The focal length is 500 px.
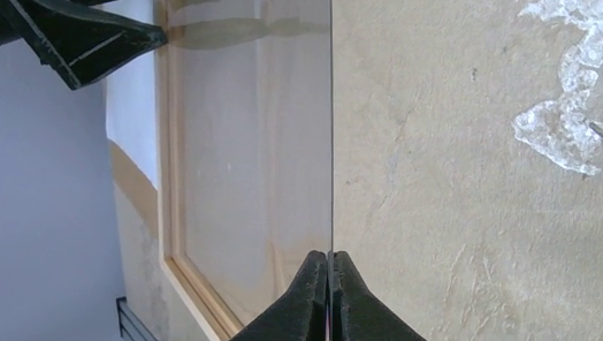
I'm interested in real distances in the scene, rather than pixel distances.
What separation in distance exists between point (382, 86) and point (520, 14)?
73 mm

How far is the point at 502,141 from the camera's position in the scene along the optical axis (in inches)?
6.78

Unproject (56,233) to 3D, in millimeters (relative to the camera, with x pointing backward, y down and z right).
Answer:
(-798, 99, -381)

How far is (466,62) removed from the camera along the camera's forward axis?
184 millimetres

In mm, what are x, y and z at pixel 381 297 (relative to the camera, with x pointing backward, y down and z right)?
(-238, 62, 39)

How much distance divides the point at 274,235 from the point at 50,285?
0.616m

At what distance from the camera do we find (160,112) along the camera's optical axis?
1.539 ft

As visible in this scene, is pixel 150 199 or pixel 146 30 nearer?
pixel 146 30

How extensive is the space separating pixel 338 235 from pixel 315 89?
3.13 inches

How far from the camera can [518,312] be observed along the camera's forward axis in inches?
6.69

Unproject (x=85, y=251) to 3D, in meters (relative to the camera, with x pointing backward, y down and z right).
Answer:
(-0.820, 0.132, -0.347)

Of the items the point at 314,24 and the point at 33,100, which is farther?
the point at 33,100

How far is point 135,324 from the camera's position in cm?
76.4

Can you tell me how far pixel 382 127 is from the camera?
22.8 cm

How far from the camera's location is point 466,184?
0.616 feet

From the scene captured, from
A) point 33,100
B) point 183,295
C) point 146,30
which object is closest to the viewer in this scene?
point 146,30

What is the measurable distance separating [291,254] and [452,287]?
13.5 centimetres

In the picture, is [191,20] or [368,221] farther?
[191,20]

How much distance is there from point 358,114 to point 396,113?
0.027 metres

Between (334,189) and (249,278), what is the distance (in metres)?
0.142

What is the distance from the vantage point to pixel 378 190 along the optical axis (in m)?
0.234

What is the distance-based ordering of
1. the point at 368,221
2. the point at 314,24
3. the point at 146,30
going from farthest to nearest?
the point at 146,30
the point at 314,24
the point at 368,221

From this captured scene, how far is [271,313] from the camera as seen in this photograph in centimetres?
9.4
